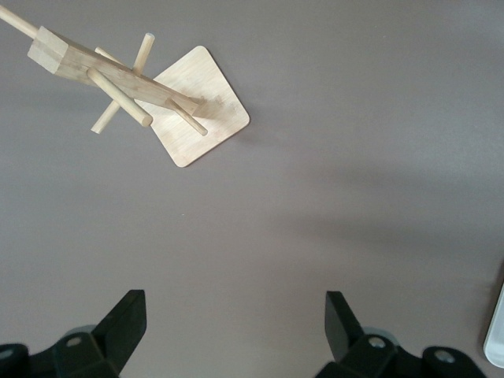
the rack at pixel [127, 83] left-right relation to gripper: left
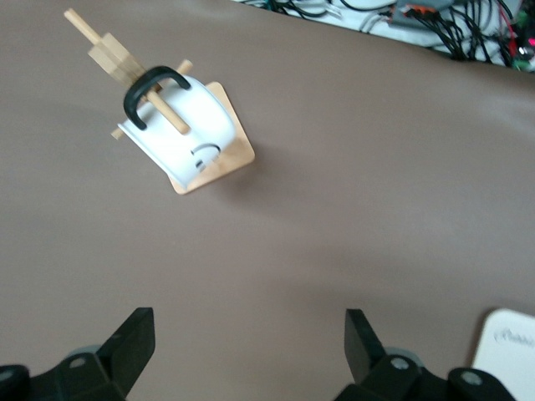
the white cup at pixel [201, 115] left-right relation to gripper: left
